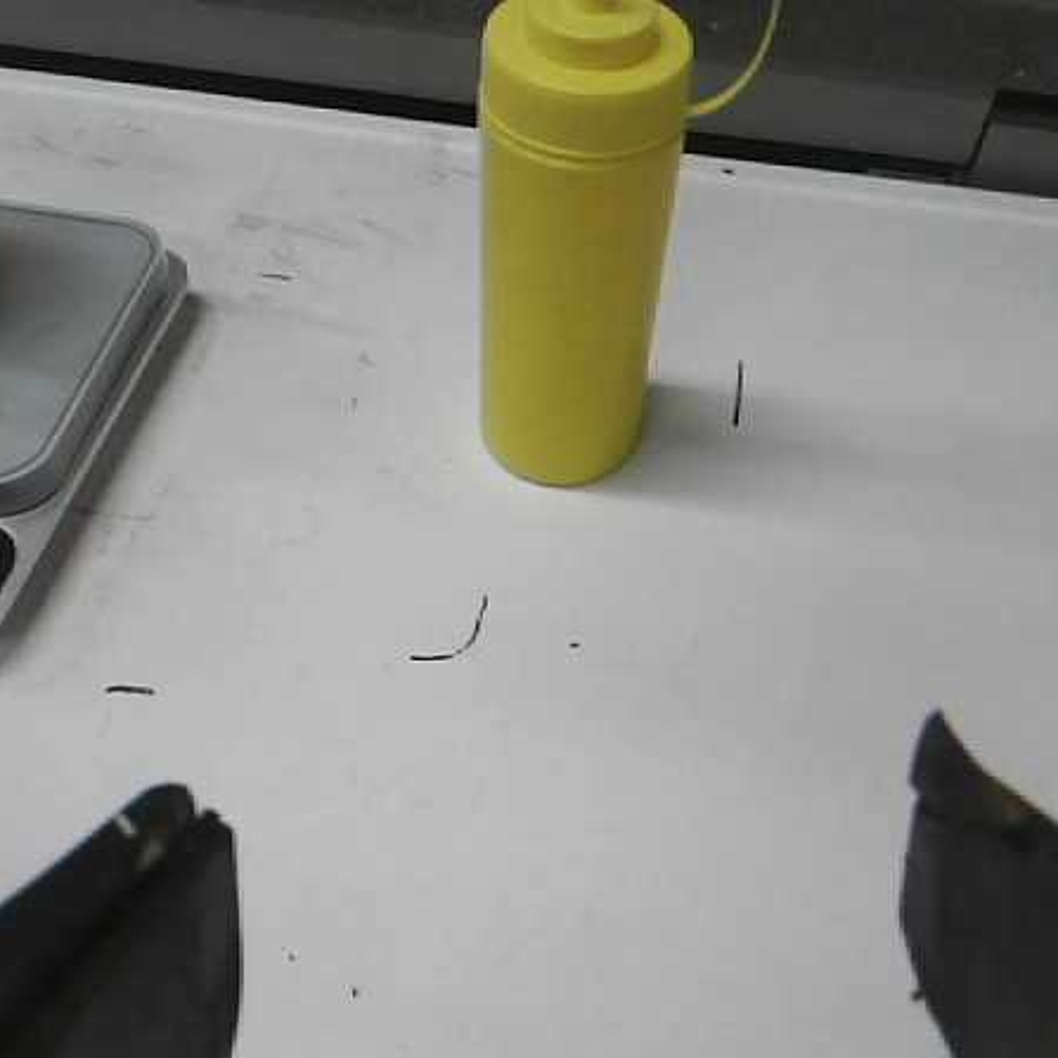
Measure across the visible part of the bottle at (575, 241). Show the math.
Physical size ≈ 5.8 cm
Edges: (484, 237), (664, 245)
Size in the image = √((664 - 484)² + (245 - 237)²) = 180 px
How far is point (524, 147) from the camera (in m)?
0.337
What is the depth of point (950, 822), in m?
0.102
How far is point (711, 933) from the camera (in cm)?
34.2
